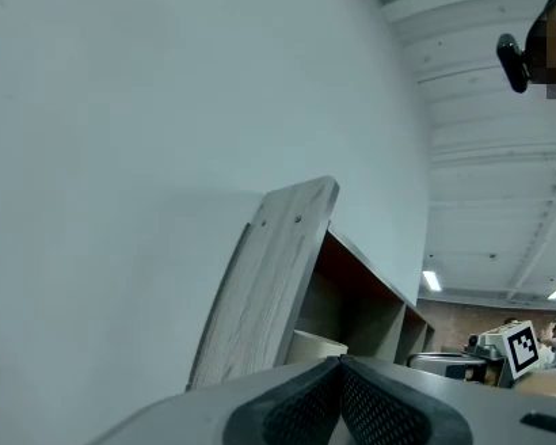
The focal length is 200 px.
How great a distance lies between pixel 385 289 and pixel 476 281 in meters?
5.065

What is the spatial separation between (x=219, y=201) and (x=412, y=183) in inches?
35.43

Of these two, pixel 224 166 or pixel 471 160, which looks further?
pixel 471 160

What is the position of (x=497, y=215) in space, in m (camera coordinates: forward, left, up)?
(1.580, -2.557, 0.205)

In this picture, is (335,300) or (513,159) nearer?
(335,300)

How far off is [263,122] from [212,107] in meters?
0.086

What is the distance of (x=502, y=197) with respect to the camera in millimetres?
1381

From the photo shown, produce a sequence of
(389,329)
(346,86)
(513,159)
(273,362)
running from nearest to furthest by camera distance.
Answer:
(273,362) → (389,329) → (346,86) → (513,159)

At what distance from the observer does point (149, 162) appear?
9.11 inches

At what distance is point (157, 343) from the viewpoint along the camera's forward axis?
21.1 cm

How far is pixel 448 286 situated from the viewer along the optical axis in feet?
12.468

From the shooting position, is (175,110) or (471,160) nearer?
(175,110)

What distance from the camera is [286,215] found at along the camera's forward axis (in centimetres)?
24.1

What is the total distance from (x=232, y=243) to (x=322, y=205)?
0.141 meters

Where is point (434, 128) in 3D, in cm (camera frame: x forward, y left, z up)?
(134.9, -124.7, 85.9)

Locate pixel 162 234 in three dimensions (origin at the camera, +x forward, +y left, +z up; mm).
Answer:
(235, 135, -10)

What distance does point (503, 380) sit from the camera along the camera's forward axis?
0.104 m

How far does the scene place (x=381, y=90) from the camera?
0.651m

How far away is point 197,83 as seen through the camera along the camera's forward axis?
26.6 cm

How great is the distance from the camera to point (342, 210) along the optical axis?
44.9 cm

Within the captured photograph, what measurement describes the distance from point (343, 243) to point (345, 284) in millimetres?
185

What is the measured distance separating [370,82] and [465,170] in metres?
1.710

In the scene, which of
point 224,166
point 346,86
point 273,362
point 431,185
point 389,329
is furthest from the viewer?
point 431,185
